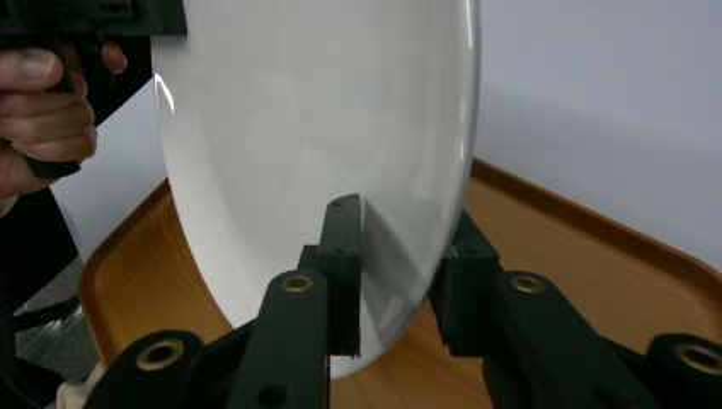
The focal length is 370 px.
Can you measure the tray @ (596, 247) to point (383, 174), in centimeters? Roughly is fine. 15 centimeters
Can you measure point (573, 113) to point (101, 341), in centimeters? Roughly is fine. 37 centimeters
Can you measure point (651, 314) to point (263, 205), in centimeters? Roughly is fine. 19 centimeters
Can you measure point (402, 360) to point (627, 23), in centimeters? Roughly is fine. 28 centimeters
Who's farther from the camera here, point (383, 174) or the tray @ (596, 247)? The tray @ (596, 247)
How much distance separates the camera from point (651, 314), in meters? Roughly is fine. 0.17 meters
